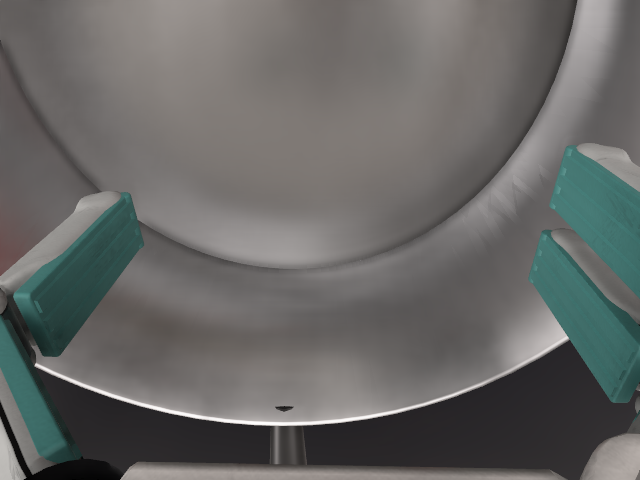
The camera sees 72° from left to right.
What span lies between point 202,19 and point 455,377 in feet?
0.658

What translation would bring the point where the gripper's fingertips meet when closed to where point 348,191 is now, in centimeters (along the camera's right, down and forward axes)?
(1.1, -2.1, 12.2)

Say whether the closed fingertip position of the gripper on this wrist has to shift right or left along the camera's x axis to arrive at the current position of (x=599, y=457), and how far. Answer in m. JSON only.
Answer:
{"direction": "right", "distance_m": 0.021}

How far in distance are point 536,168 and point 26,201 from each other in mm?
252

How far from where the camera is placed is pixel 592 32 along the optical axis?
19.0 cm

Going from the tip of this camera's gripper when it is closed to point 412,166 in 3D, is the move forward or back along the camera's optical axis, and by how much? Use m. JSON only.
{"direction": "forward", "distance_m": 0.113}

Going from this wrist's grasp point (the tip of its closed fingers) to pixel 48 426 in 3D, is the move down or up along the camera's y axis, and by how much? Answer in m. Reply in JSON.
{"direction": "down", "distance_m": 0.033}

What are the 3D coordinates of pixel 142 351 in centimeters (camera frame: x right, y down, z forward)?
(-8.6, 5.4, 21.2)

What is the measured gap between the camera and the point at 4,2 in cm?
20.5

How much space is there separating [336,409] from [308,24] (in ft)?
0.592

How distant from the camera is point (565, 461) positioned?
39.6cm

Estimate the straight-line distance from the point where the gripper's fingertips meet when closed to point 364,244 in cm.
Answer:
14.3

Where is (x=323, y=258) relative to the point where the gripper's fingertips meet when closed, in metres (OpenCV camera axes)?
(-0.003, 0.018, 0.147)

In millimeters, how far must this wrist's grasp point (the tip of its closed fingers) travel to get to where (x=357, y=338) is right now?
116

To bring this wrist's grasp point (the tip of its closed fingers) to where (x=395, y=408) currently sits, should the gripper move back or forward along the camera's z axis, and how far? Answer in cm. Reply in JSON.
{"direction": "forward", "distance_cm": 6.2}

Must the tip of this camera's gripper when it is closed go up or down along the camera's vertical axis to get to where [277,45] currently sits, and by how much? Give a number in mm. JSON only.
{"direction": "up", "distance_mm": 88}

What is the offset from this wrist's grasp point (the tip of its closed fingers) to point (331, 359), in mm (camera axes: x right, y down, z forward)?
(1, 68, 93)

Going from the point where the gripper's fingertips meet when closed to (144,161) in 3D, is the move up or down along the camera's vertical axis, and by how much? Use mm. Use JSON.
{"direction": "up", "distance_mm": 37}

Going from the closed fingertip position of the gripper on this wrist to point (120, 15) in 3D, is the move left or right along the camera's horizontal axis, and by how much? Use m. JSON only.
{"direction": "left", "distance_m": 0.100}

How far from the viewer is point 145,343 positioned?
21.6cm
